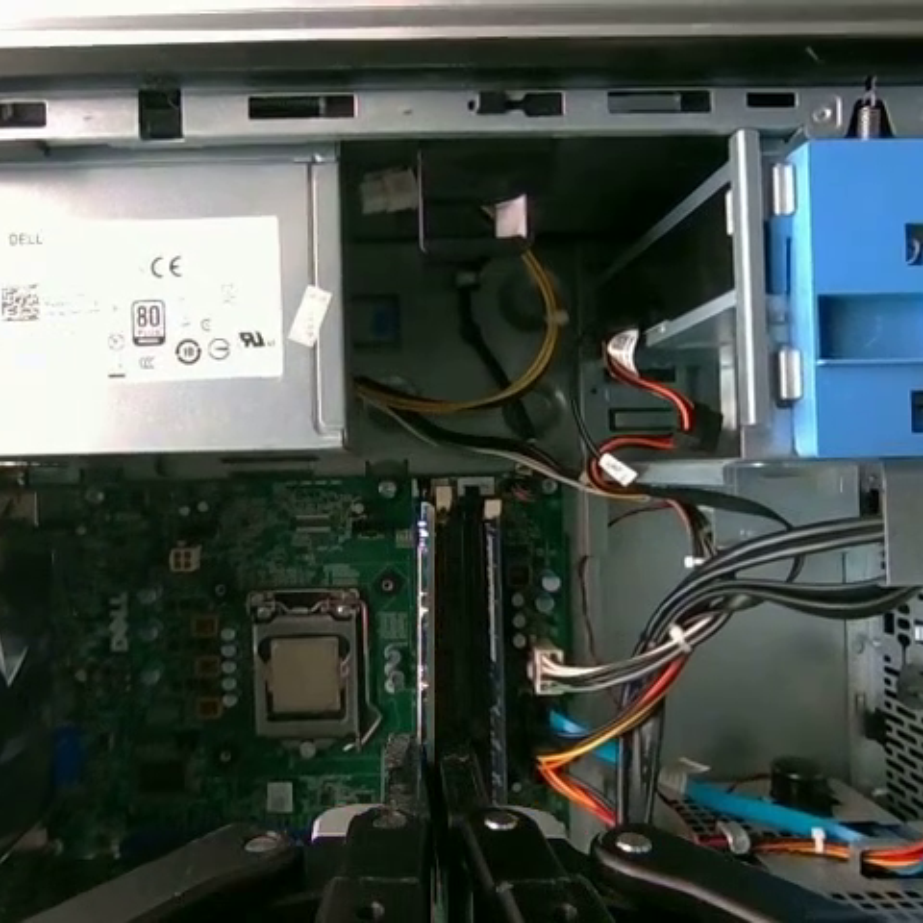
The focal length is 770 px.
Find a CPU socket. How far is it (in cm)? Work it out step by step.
Location: (304, 629)
Edge pixels: (306, 591), (306, 739)
Span in pixels = 739 - 591 = 148 px
Physical span: about 6.6 cm
Distance = focal length * physical span / span in pixels = 770 * 6.6 / 148 = 34.3 cm
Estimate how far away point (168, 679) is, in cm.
34.2
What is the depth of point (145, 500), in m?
0.342
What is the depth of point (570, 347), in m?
0.354
